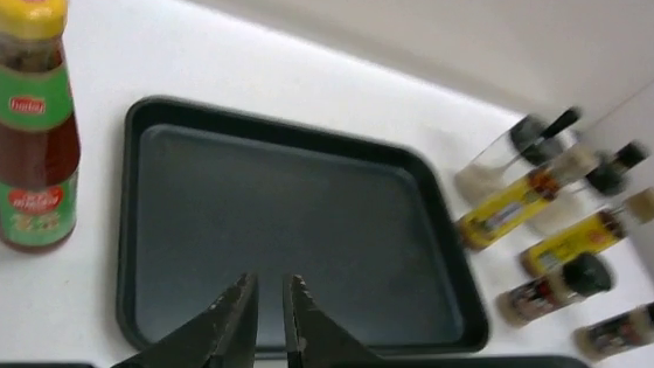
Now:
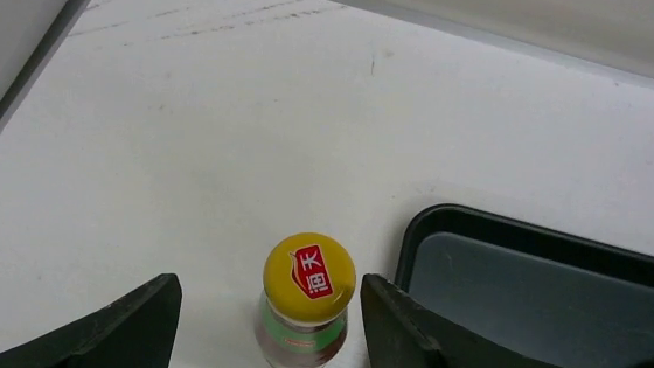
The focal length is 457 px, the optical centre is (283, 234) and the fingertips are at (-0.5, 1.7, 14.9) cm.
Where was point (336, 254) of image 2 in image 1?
out of view
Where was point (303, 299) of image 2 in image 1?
[16, 2]
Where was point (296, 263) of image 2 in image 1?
out of view
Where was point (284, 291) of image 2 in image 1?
out of view
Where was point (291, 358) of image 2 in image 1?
[22, 152]
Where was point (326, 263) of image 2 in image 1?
out of view
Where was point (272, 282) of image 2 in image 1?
out of view
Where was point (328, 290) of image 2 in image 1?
out of view
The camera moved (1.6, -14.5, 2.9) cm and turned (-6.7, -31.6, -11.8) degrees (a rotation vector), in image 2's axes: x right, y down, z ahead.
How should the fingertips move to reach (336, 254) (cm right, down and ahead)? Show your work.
Same point in image 1: out of view, so can't triangulate
Estimated depth ~ 16.4 cm
Right of the camera = (x - centre x) * depth / focal length = (336 - 283) * 16.4 / 457 = 1.9 cm
Down from the camera = (y - centre y) * depth / focal length = (254 - 234) * 16.4 / 457 = 0.7 cm
Offset = (right, down, depth) - fingertips = (1.9, 0.7, 16.4) - (-0.5, 1.7, 14.9) = (2.4, -1.0, 1.5) cm
Is that point where the fingertips would close? no
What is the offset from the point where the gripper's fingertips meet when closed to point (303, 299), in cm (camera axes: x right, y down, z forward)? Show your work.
Same point in image 1: (16, 2)
Lens distortion: small
With the camera's turn undone = (16, 2) rotated by (6.7, 31.6, 11.8) degrees = (338, -60)
Parallax in y = -60 - 299 = -359 px
Pixels from centre = -60 - 234 = -294 px
Depth = (focal length * move down - pixels from centre * move ahead) / parallax = (457 * (-14.5) - (-294) * 2.9) / (-359) = (-6626.5 - (-852.6)) / (-359) = -5773.9 / (-359) = 16.1 cm
Right of the camera = (x - centre x) * depth / focal length = (303 - 283) * 16.1 / 457 = 0.7 cm
Down from the camera = (y - centre y) * depth / focal length = (299 - 234) * 16.1 / 457 = 2.3 cm
Offset = (right, down, depth) - fingertips = (0.7, 2.3, 16.1) - (-0.5, 1.7, 14.9) = (1.2, 0.6, 1.2) cm
Is that point where the fingertips would close? maybe
